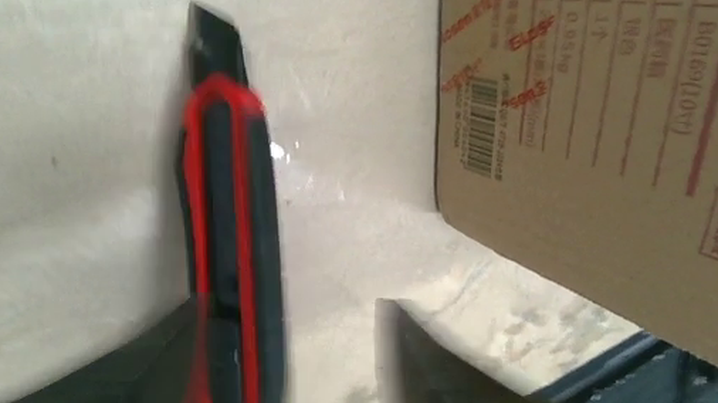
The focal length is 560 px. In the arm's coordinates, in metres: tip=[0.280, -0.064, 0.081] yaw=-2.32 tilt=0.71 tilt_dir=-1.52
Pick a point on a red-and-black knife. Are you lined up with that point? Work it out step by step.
Red-and-black knife: pixel (224, 170)
Where the gripper would land, going straight down: (242, 262)
Offset right in the picture ~ 0.000 m
Offset up in the picture ~ 0.026 m
Picture right, in the arm's axes = (cos(yaw), sin(yaw)) = (cos(-2.32), sin(-2.32)) = (-0.681, -0.732)
Picture up, in the arm's axes = (-sin(yaw), cos(yaw)) = (0.732, -0.681)
Move = offset right * picture right + offset up * picture up = 0.000 * (-0.681, -0.732) + 0.026 * (0.732, -0.681) = (0.019, -0.018) m
Goal = tip + move = (0.280, -0.064) + (0.019, -0.018) = (0.299, -0.082) m
Distance to move = sqrt(0.019**2 + (-0.018)**2) = 0.026 m
Lined up (within 0.02 m)? 0.026 >= 0.02, so no
